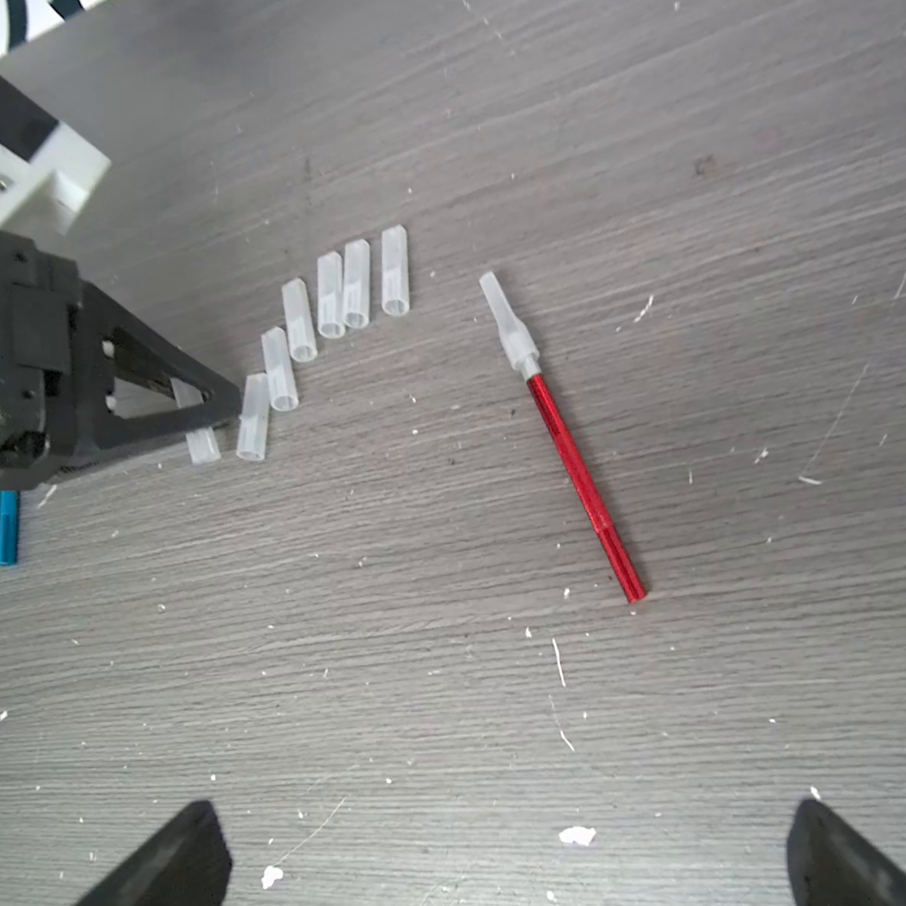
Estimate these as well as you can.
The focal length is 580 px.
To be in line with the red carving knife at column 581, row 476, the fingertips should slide 24 mm right.
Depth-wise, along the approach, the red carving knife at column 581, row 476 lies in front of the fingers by 145 mm.
